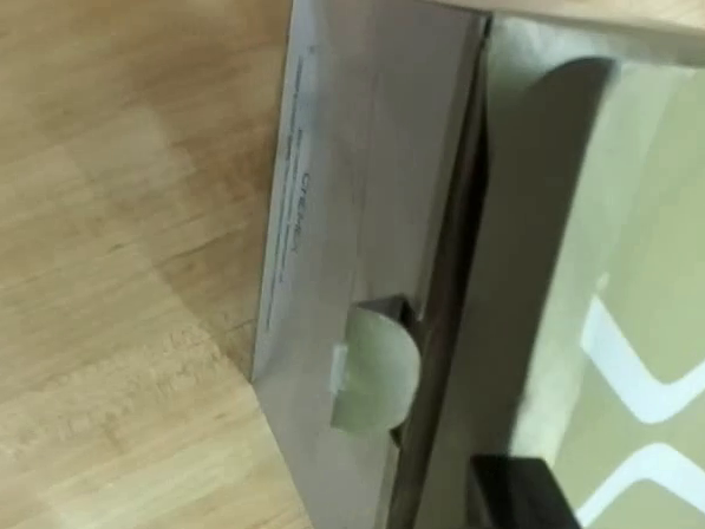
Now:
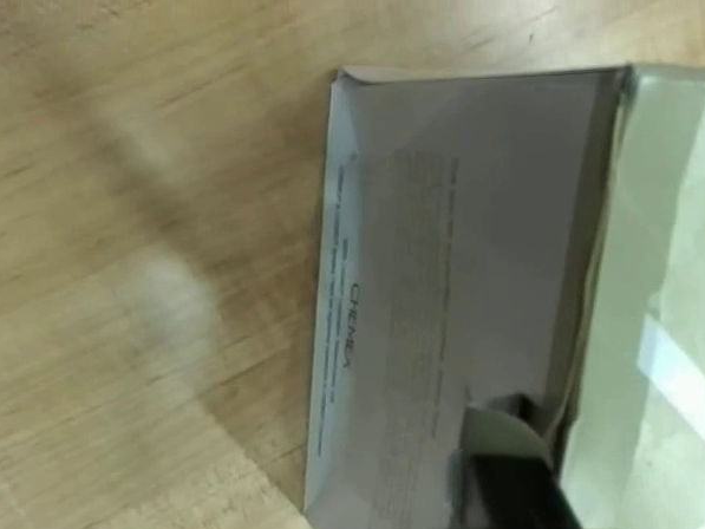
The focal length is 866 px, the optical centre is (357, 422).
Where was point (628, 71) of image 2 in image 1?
[490, 15]
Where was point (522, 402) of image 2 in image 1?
[403, 304]
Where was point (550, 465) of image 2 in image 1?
moved
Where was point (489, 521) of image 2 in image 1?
on the gripper
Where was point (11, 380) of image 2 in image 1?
out of view
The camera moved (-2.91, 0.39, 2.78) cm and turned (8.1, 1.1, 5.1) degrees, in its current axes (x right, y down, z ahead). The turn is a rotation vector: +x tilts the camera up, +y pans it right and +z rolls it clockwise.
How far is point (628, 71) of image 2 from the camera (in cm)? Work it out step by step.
Match in image 1: (490, 15)
Lens distortion: small
Corrected for the turn = (490, 15) rotated by (-8.1, -1.1, -5.1) degrees = (437, 148)
Disparity in x = 437 − 628 = -191 px
Pixels from centre = 437 − 357 = 80 px
Depth = (focal length × move right − pixels from centre × move ahead) ÷ disparity = (866 × (-2.91) − 80 × 2.78) ÷ (-191) = (-2520.06 − 222.4) ÷ (-191) = -2742.46 ÷ (-191) = 14.4 cm
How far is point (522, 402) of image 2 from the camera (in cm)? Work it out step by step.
Match in image 1: (403, 304)
Lens distortion: small
Corrected for the turn = (403, 304) rotated by (-8.1, -1.1, -5.1) degrees = (381, 424)
Disparity in x = 381 − 522 = -141 px
Pixels from centre = 381 − 357 = 24 px
Depth = (focal length × move right − pixels from centre × move ahead) ÷ disparity = (866 × (-2.91) − 24 × 2.78) ÷ (-141) = (-2520.06 − 66.72) ÷ (-141) = -2586.78 ÷ (-141) = 18.3 cm
